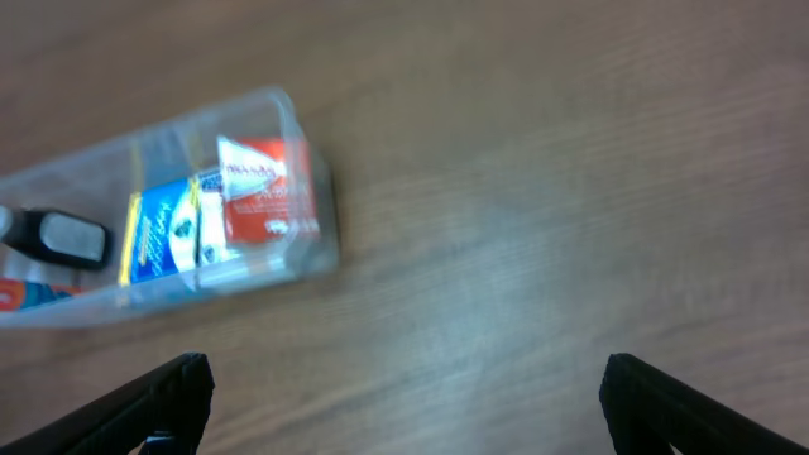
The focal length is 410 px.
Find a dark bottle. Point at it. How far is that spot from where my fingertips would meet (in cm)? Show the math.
Where the fingertips would meet: pixel (399, 376), depth ≈ 9.5 cm
Dark bottle: pixel (60, 239), depth ≈ 38.7 cm
Ahead = object depth - fingertip depth = 38.7 - 9.5 = 29.2 cm
Right of the fingertips ≈ -32.5 cm
Down from the fingertips ≈ -2.2 cm
Distance = sqrt(ahead^2 + right^2 + down^2) = sqrt(29.2^2 + (-32.5)^2 + (-2.2)^2) = 43.7 cm
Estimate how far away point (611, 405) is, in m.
0.091
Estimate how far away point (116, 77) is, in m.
0.530
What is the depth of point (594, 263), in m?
0.309
